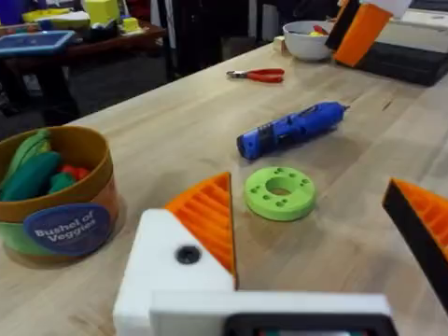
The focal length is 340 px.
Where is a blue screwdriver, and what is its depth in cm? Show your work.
Location: (293, 131)
Edges: (288, 115), (299, 143)
Size in pixels = √((299 − 288)² + (143 − 115)²) = 30 px
Actual size ≈ 4.7 cm
Depth = focal length × actual size ÷ size in pixels = 340 × 4.7 ÷ 30 = 53.3 cm
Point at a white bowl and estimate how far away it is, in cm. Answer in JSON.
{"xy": [313, 41], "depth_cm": 80.7}
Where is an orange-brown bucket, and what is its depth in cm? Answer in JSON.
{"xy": [40, 202], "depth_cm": 30.1}
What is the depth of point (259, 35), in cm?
251.9
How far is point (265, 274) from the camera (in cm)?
34.7
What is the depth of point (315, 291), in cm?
33.1
